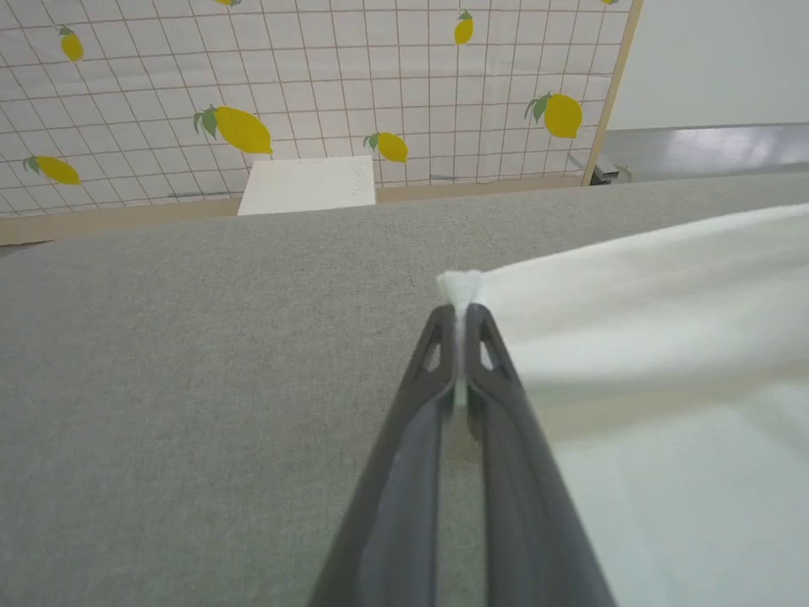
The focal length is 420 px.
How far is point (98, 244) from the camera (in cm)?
30.8
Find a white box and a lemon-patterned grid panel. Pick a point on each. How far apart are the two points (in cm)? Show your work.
White box: at (309, 183), depth ≈ 74.4 cm
Lemon-patterned grid panel: at (286, 92), depth ≈ 70.3 cm
Gap across the image ≈ 14.9 cm
Depth gap = 74.4 - 70.3 = 4.1 cm
Straight-line distance = √(gap across the image² + depth gap²) = √(14.9² + 4.1²) = 15.5 cm
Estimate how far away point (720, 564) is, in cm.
15.7
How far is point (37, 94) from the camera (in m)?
0.64
